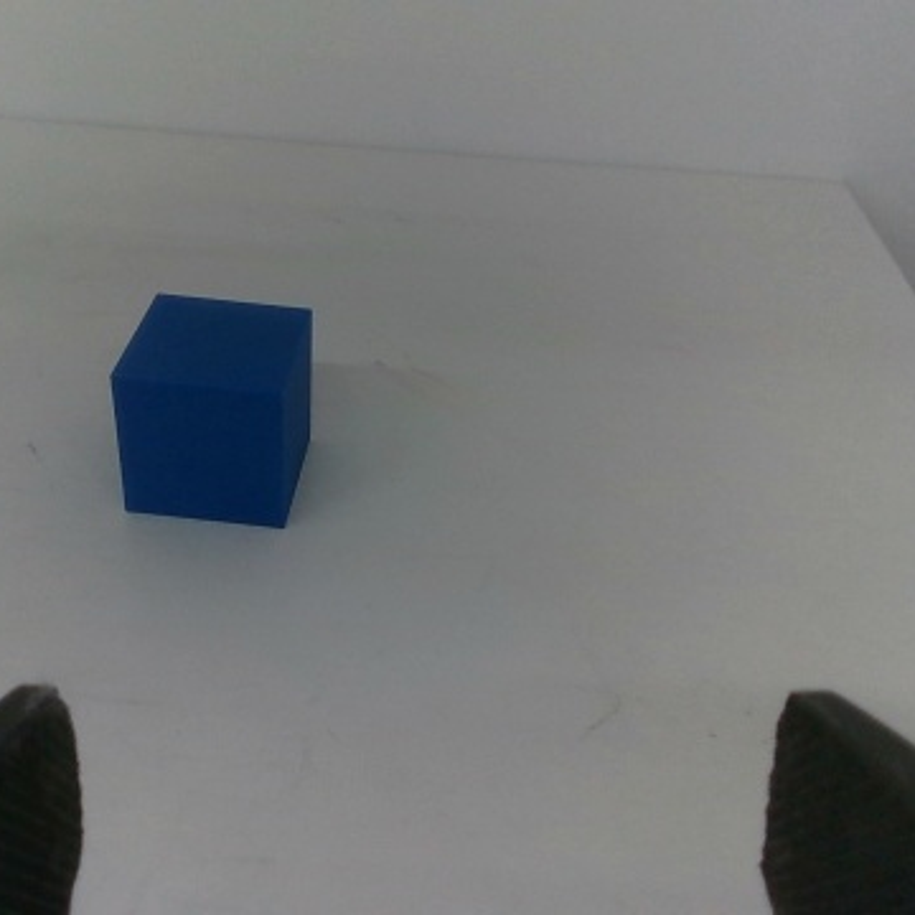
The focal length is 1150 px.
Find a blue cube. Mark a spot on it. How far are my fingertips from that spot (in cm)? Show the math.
Where the fingertips would meet: pixel (435, 761), depth ≈ 11.9 cm
Blue cube: pixel (214, 410), depth ≈ 34.1 cm
Forward = object depth − fingertip depth = 34.1 − 11.9 = 22.2 cm
Right of the fingertips ≈ -5.3 cm
Down from the fingertips ≈ -4.5 cm
Total distance = √(forward² + right² + down²) = √(22.2² + (-5.3)² + (-4.5)²) = 23.3 cm
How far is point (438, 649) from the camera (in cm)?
33.1
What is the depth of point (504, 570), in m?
0.36
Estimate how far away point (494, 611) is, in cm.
34.6
